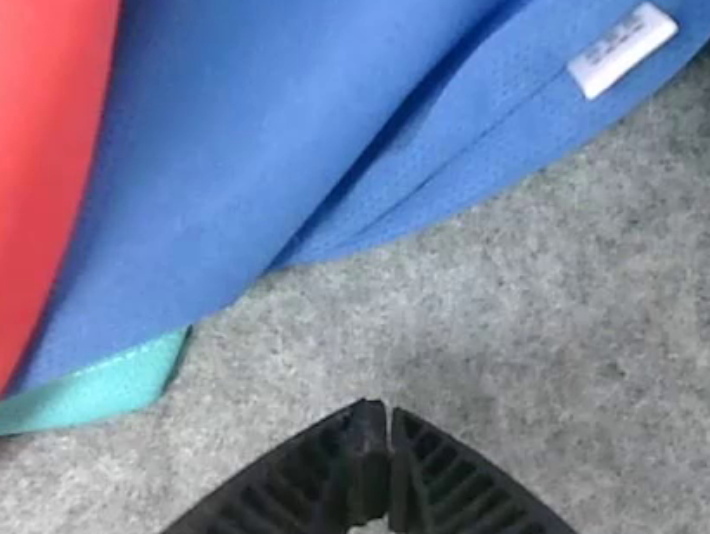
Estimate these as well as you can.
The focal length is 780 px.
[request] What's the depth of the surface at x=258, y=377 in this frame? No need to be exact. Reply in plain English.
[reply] Measured from the camera, the surface at x=258, y=377 is 0.14 meters away.
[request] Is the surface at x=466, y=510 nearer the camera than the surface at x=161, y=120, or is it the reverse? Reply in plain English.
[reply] The surface at x=466, y=510 and the surface at x=161, y=120 differ in depth, and the closer of them is the surface at x=466, y=510.
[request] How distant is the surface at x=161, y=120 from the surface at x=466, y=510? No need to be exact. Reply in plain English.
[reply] The real-world distance between the surface at x=466, y=510 and the surface at x=161, y=120 is approximately 0.08 meters.
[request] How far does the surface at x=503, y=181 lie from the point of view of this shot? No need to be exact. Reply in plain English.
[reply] Measured from the camera, the surface at x=503, y=181 is 0.14 meters away.
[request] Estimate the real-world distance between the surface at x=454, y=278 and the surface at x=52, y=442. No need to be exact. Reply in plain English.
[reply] The estimated distance from the surface at x=52, y=442 to the surface at x=454, y=278 is 0.08 meters.
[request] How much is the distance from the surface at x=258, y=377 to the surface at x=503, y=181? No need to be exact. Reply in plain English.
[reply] Taking depth into account, the surface at x=258, y=377 and the surface at x=503, y=181 are 0.05 meters apart.
